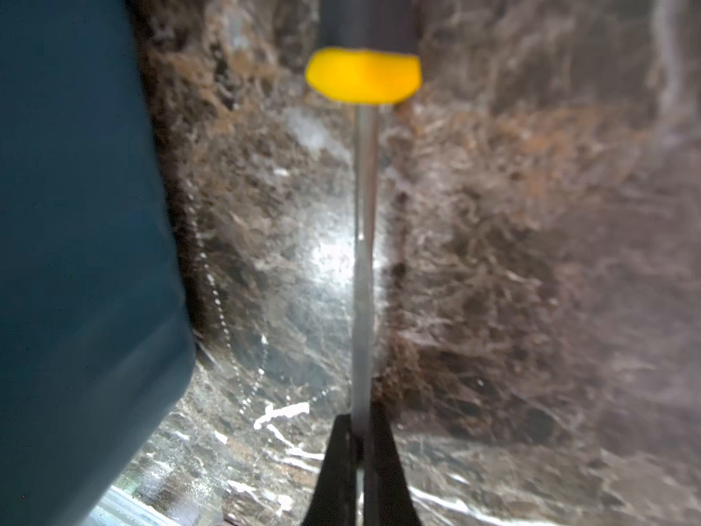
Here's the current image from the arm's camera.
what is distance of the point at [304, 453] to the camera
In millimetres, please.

I'd estimate 123 millimetres.

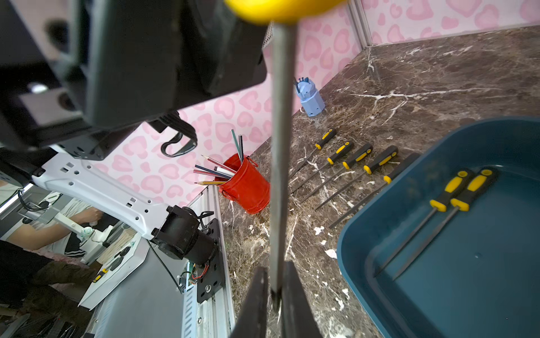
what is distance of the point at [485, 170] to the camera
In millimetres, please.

I'd estimate 231 millimetres.

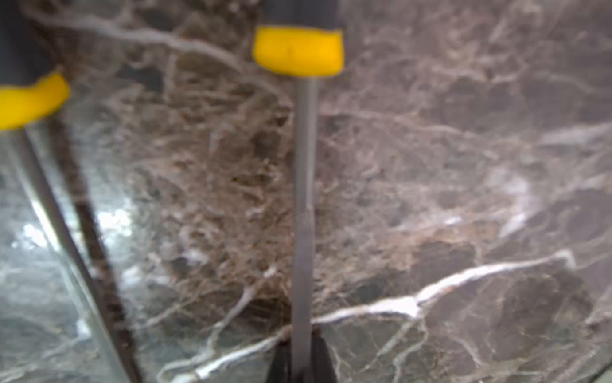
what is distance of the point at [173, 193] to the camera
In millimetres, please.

I'd estimate 61 millimetres.

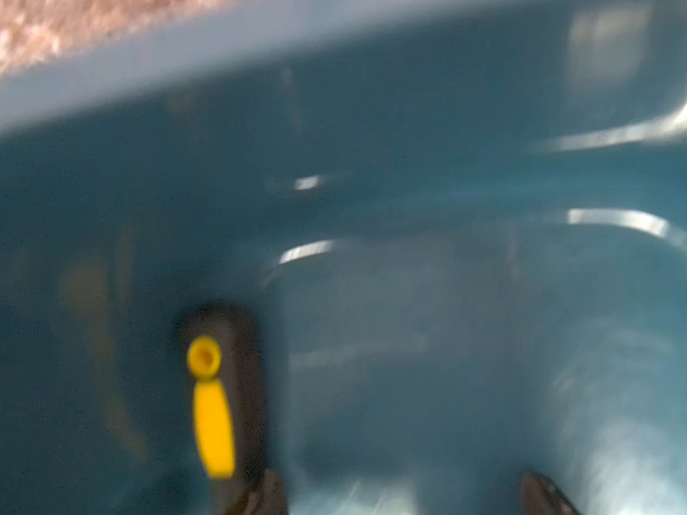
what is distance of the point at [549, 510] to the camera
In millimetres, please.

I'd estimate 74 millimetres.

